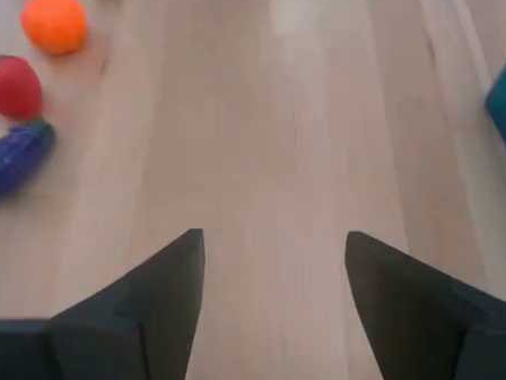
Prompt: Which side edge of the frame is the orange @ (53, 15) closest to: right or left?
Response: left

Prompt: Which direction, right or left, do you sweep the red toy fruit @ (6, 77) to get it closer to the gripper, as the camera sees it?
Response: right

